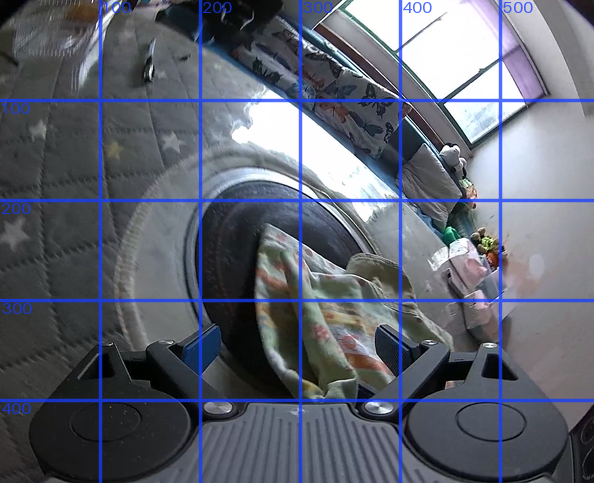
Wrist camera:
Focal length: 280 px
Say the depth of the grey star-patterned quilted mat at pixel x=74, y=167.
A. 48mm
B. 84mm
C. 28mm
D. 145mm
D

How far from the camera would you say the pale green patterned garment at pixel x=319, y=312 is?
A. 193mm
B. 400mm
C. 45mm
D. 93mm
A

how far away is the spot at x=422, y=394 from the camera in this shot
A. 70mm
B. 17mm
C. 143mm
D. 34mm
A

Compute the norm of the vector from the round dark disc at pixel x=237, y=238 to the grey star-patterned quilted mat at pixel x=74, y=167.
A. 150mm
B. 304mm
A

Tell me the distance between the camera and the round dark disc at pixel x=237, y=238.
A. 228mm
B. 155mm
A

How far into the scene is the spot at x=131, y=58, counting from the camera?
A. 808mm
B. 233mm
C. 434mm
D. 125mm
B

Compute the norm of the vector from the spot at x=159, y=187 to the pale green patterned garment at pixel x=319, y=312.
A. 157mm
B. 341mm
A

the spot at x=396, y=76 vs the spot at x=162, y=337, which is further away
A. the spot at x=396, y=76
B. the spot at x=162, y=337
A

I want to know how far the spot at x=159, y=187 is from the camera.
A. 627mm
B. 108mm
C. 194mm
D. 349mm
C

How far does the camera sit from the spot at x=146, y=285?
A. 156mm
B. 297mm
A

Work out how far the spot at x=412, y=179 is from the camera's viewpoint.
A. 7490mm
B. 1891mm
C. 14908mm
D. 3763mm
B

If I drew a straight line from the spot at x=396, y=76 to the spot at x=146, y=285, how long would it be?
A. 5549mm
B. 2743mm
B

